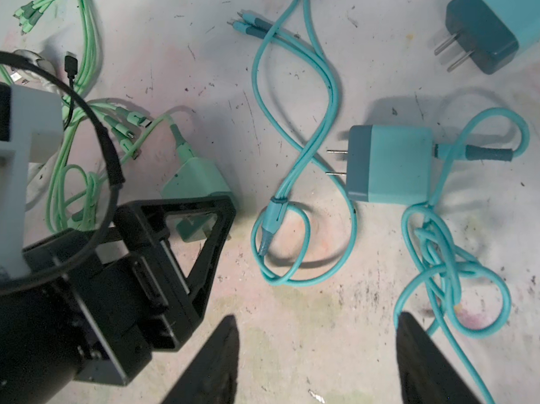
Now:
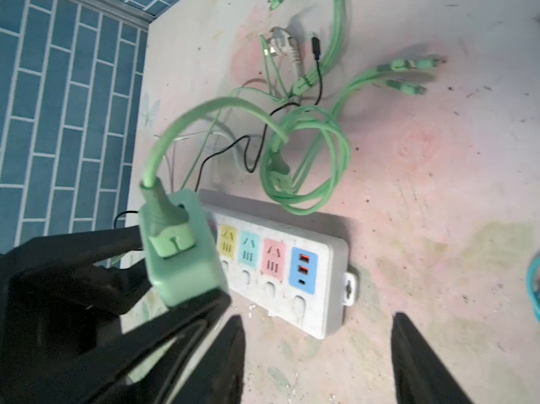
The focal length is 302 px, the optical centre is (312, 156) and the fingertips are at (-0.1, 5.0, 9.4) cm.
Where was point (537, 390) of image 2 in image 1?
[276, 335]
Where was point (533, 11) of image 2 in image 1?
[228, 16]
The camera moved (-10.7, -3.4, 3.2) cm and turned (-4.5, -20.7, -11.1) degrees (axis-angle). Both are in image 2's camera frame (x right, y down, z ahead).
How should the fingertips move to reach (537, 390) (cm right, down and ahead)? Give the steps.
In image 1: (276, 335)
Lens distortion: small
Corrected for the turn = (276, 335) rotated by (4.5, 20.7, 11.1) degrees = (354, 305)
Parallax in x = 354 - 537 = -183 px
Pixels from centre = 354 - 312 = 42 px
Depth = (focal length · move right - pixels from centre · move ahead) / parallax = (302 · (-10.7) - 42 · 3.2) / (-183) = (-3231.4 - 134.4) / (-183) = -3365.8 / (-183) = 18.4 cm
Right of the camera ≈ 13.8 cm
Down from the camera ≈ 13.4 cm
Offset = (right, down, depth) - fingertips = (13.8, 13.4, 18.4) - (-0.1, 5.0, 9.4) = (13.9, 8.4, 9.0) cm
Is that point where the fingertips would close? no
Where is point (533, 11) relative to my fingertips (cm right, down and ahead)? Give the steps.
In image 1: (228, 16)
Lens distortion: small
Corrected for the turn = (228, 16) rotated by (4.5, 20.7, 11.1) degrees = (369, -15)
Parallax in x = 369 - 533 = -164 px
Pixels from centre = 369 - 312 = 57 px
Depth = (focal length · move right - pixels from centre · move ahead) / parallax = (302 · (-10.7) - 57 · 3.2) / (-164) = (-3231.4 - 182.4) / (-164) = -3413.8 / (-164) = 20.8 cm
Right of the camera ≈ 15.2 cm
Down from the camera ≈ -9.5 cm
Offset = (right, down, depth) - fingertips = (15.2, -9.5, 20.8) - (-0.1, 5.0, 9.4) = (15.3, -14.5, 11.4) cm
Is that point where the fingertips would close? no
